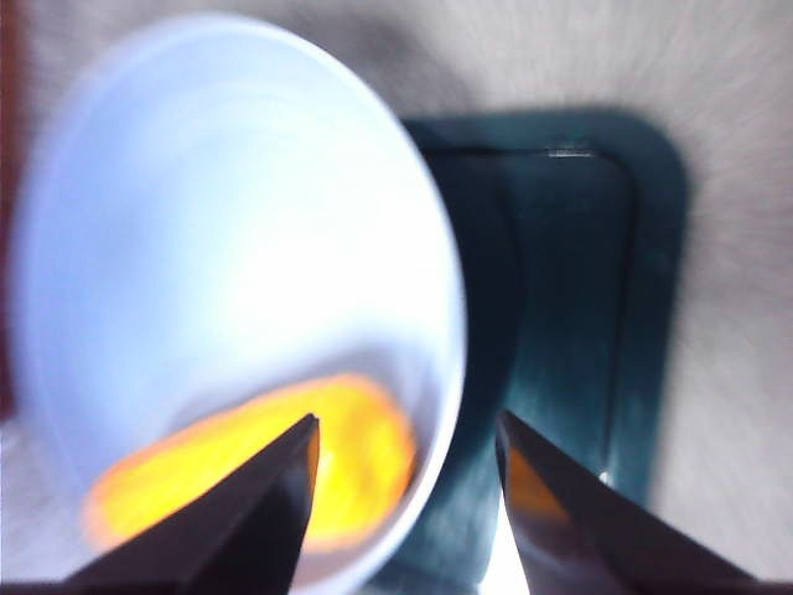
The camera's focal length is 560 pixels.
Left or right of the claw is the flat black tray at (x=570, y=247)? right
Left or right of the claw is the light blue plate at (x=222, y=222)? left
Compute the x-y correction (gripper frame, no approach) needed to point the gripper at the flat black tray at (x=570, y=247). right by 4.8 cm and up by 2.6 cm
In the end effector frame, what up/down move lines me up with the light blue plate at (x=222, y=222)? up by 1.9 cm
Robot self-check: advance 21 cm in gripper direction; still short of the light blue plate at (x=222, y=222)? no
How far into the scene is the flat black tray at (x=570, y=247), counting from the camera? 16.5 cm
